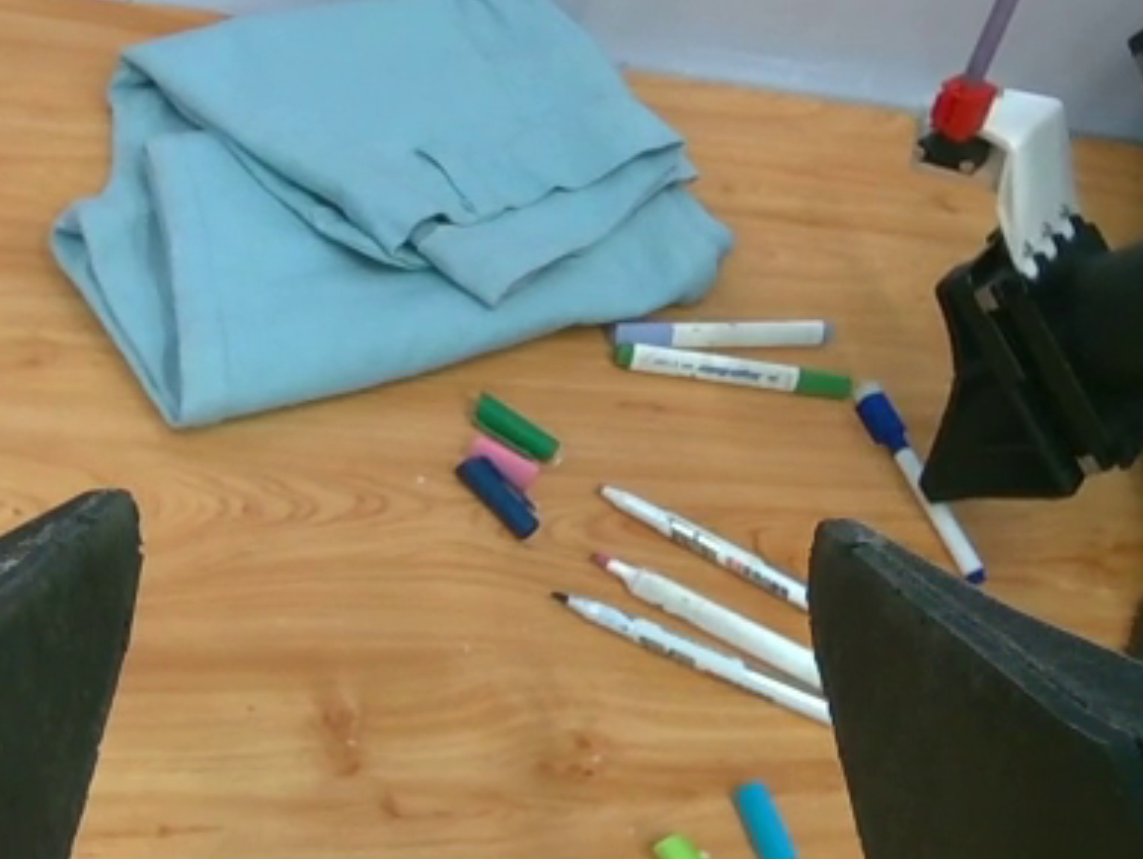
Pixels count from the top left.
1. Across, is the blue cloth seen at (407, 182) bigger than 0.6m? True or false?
False
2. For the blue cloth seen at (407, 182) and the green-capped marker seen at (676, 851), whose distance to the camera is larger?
The blue cloth
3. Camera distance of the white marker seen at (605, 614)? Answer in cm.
46.5cm
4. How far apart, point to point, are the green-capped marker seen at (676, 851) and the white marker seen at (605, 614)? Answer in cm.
9.5cm
